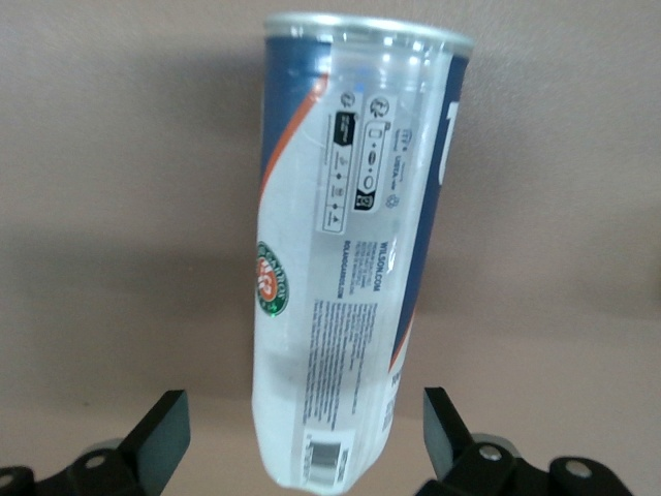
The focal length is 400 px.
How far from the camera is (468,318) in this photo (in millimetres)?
226

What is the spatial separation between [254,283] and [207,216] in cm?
4.6

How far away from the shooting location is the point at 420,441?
0.267m

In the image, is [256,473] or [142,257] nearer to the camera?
[142,257]

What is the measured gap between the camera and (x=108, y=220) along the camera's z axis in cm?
22.4

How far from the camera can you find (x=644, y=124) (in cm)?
17.8

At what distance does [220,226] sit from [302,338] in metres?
0.091

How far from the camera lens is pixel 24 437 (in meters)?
0.304

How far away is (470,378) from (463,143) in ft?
0.465

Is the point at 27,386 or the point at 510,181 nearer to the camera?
the point at 510,181

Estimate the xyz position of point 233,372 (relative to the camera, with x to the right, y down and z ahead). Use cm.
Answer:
(-6.4, 8.0, 25.8)

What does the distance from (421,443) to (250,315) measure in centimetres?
14.5

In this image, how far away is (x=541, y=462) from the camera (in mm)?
264

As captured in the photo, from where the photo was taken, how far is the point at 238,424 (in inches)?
10.88

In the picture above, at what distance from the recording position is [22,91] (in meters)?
0.199

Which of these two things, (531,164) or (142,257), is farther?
(142,257)

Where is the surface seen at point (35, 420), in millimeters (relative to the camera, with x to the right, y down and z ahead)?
(-222, 127, 295)

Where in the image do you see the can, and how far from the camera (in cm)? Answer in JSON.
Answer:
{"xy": [350, 259], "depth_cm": 14.4}
